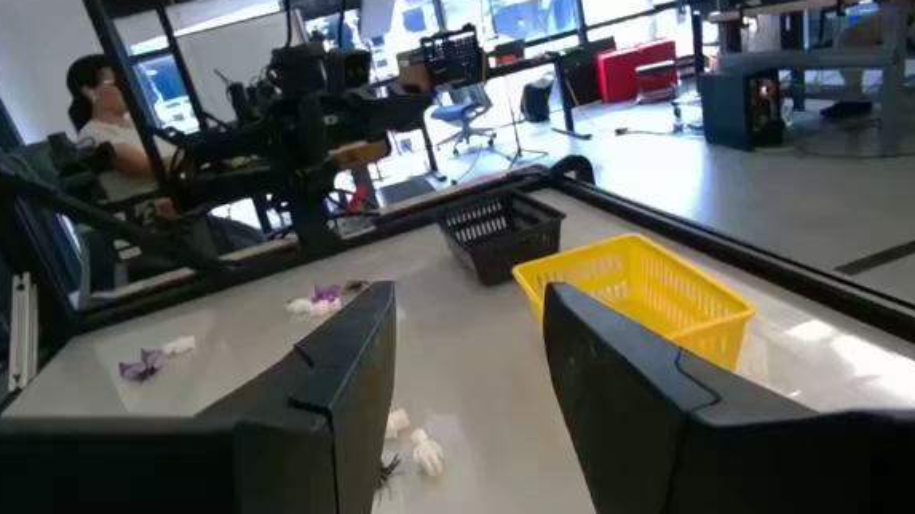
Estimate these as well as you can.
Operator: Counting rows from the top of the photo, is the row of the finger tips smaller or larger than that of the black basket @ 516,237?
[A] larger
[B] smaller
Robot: [A] larger
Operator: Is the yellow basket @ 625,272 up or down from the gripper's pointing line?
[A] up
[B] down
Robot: [B] down
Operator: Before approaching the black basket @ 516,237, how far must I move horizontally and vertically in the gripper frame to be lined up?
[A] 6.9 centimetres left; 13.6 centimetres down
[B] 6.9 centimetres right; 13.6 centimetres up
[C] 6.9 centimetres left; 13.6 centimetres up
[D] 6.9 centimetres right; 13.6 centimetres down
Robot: [D] 6.9 centimetres right; 13.6 centimetres down
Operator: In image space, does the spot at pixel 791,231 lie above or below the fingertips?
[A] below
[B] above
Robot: [B] above
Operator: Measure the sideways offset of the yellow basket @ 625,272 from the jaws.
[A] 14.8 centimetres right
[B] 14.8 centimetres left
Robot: [A] 14.8 centimetres right
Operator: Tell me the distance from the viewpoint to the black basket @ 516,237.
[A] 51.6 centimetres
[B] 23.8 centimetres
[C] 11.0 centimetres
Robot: [A] 51.6 centimetres
